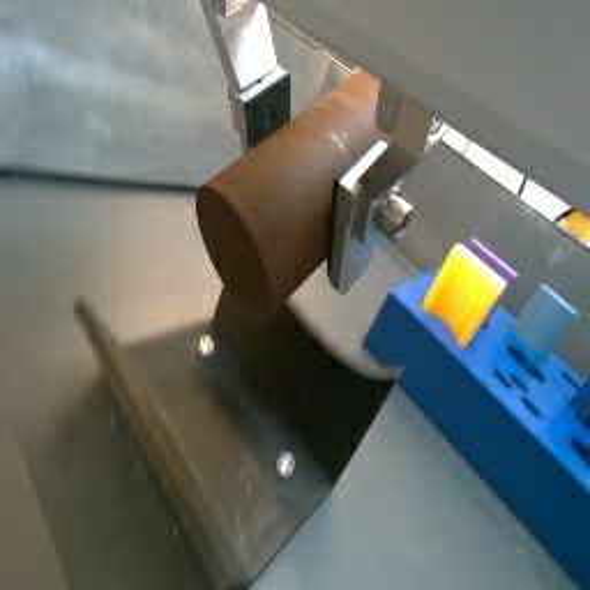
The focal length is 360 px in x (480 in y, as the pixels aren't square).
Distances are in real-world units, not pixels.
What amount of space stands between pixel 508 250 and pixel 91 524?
56.3cm

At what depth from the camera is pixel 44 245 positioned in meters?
0.239

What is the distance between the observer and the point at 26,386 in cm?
17.3

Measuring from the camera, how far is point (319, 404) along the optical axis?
21.0 centimetres

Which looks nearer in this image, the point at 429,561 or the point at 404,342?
the point at 429,561

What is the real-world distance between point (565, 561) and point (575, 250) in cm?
34.3

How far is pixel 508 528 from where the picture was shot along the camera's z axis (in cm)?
26.9

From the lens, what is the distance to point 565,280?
0.486 meters

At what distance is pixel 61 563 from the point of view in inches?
5.34

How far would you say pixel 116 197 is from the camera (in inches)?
12.52

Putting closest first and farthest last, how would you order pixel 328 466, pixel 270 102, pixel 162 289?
pixel 270 102 < pixel 328 466 < pixel 162 289

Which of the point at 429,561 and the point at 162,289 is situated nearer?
the point at 429,561

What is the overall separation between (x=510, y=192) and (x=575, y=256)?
0.346 ft

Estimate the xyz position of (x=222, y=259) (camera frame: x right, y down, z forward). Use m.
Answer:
(-0.023, -0.009, 0.126)

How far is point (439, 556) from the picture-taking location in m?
0.222

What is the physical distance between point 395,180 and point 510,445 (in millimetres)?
254

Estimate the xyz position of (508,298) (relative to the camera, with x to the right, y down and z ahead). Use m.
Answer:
(0.319, 0.004, 0.519)

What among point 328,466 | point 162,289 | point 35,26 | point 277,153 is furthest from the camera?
point 35,26

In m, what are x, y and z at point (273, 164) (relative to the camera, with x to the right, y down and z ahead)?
(-0.005, -0.030, 0.110)

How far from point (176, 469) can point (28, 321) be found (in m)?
0.117

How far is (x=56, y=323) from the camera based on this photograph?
8.01 inches

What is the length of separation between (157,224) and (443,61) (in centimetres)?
29.4
